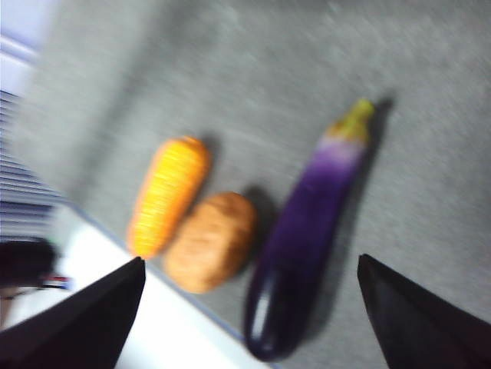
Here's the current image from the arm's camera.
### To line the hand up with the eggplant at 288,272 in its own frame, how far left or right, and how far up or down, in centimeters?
2.4 cm right and 6.7 cm down

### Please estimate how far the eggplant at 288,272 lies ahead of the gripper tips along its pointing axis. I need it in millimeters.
90 mm

